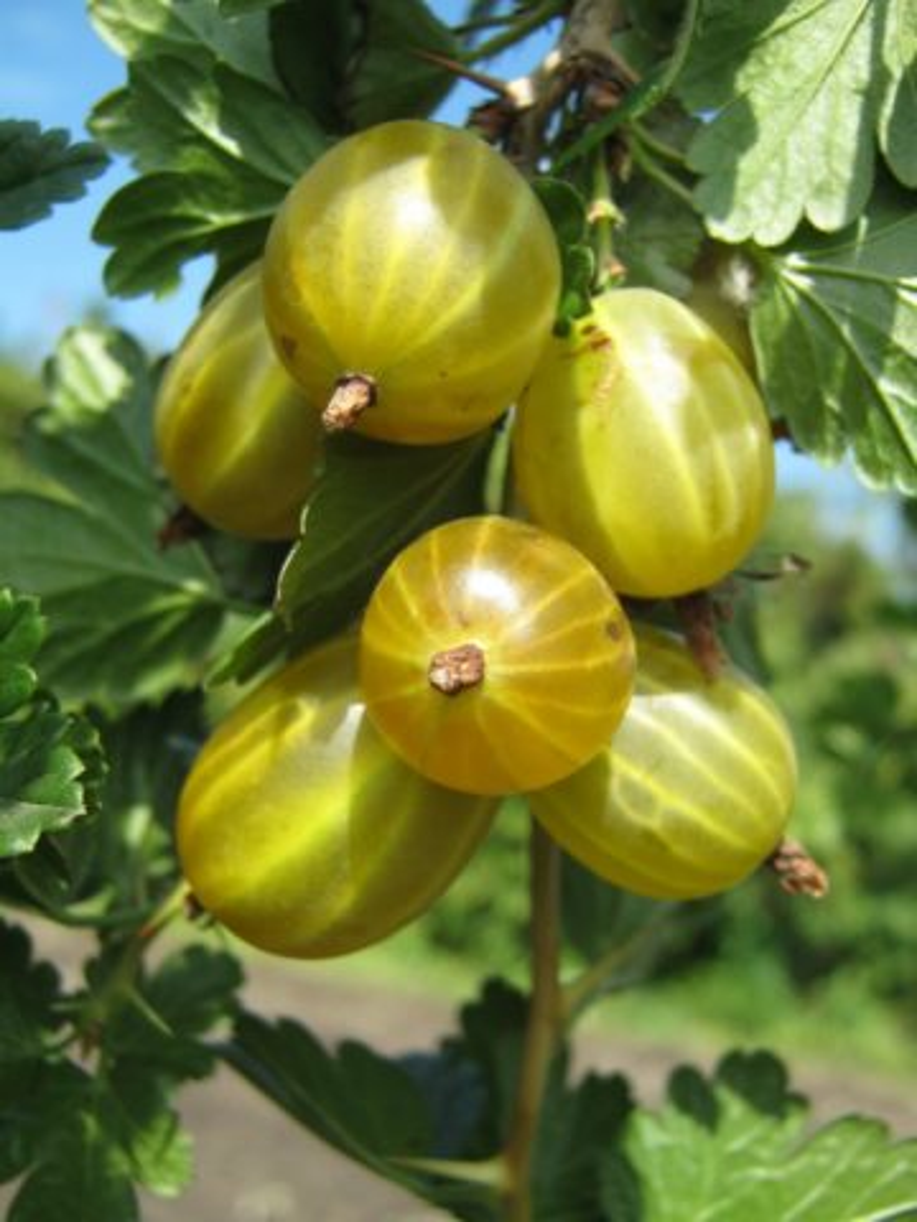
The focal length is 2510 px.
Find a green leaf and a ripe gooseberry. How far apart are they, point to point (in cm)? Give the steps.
Green leaf: pixel (360, 535), depth ~ 17.3 cm
Ripe gooseberry: pixel (411, 283), depth ~ 16.2 cm
Difference across the image ~ 1.6 cm
Depth difference = 17.3 - 16.2 = 1.1 cm
Total distance = sqrt(difference across the image**2 + depth difference**2) = sqrt(1.6**2 + 1.1**2) = 1.9 cm
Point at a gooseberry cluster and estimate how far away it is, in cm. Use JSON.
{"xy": [469, 594], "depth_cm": 16.2}
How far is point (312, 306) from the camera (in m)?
0.16
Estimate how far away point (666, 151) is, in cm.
18.7
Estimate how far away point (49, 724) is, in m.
0.16
